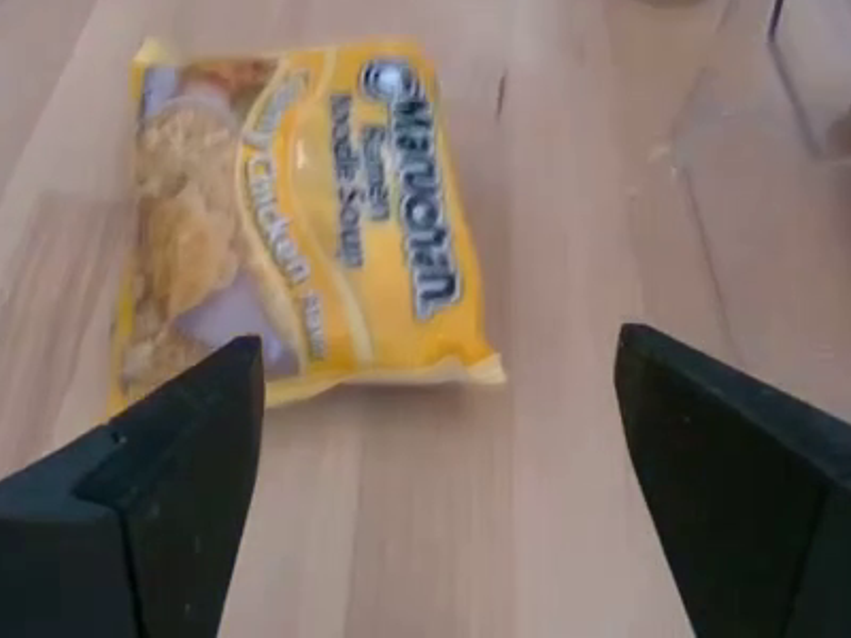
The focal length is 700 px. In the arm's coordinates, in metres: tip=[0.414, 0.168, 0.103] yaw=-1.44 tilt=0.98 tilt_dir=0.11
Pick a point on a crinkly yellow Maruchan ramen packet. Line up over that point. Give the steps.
Crinkly yellow Maruchan ramen packet: at (307, 247)
Spot straight below the gripper: (387, 538)
Gap right in the image ~ -0.025 m
Gap up in the image ~ 0.070 m
Image right, in the arm's axes = (cos(yaw), sin(yaw)) = (cos(-1.44), sin(-1.44)) = (0.130, -0.991)
Image up, in the arm's axes = (-sin(yaw), cos(yaw)) = (0.991, 0.130)
Move = gap right * image right + gap up * image up = -0.025 * (0.130, -0.991) + 0.070 * (0.991, 0.130) = (0.066, 0.034) m
Goal = tip + move = (0.414, 0.168) + (0.066, 0.034) = (0.480, 0.202) m
Length of the move = sqrt(0.066**2 + 0.034**2) = 0.074 m
Already lined up (within 0.02 m)? 0.074 >= 0.02, so no
